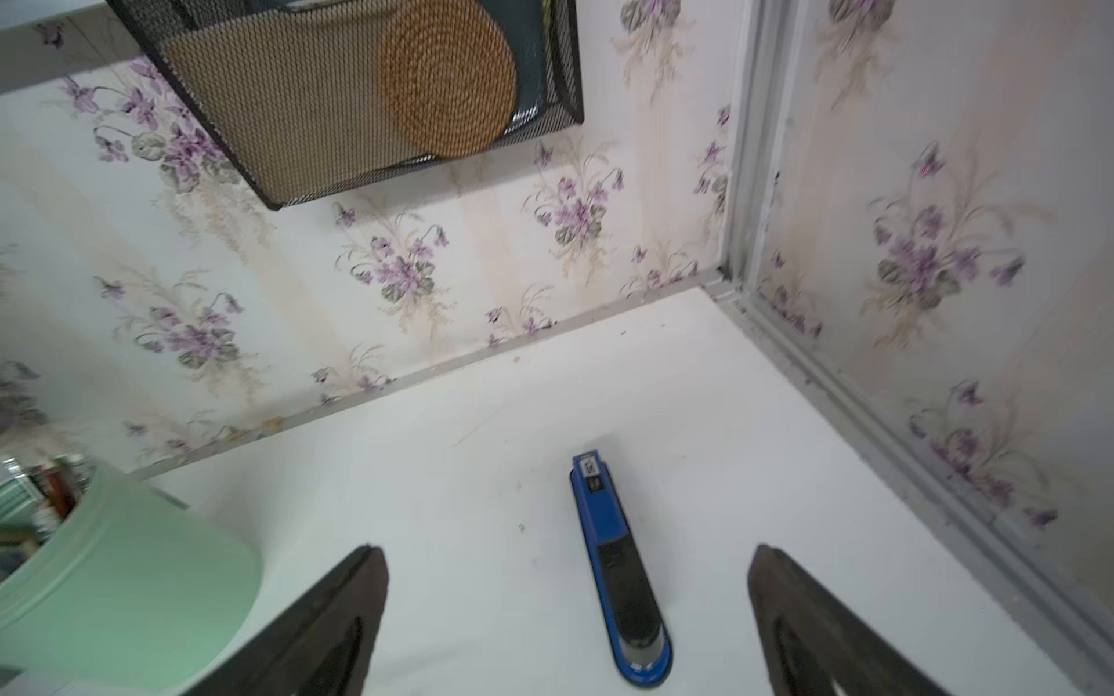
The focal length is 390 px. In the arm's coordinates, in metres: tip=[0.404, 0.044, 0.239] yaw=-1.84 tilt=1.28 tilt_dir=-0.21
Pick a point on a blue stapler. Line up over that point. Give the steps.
Blue stapler: pixel (621, 572)
Spot straight below the gripper: below the image
Gap right in the image: about 0.006 m
Gap up in the image: about 0.057 m
Image right, in the arm's axes = (cos(yaw), sin(yaw)) = (cos(-1.84), sin(-1.84)) = (-0.266, -0.964)
Image up, in the arm's axes = (-sin(yaw), cos(yaw)) = (0.964, -0.266)
Move = gap right * image right + gap up * image up = 0.006 * (-0.266, -0.964) + 0.057 * (0.964, -0.266) = (0.053, -0.021) m
Target = tip + move = (0.404, 0.044) + (0.053, -0.021) = (0.457, 0.023) m
Distance to move = sqrt(0.053^2 + (-0.021)^2) = 0.057 m
Lined up already (within 0.02 m)? 0.057 >= 0.02, so no
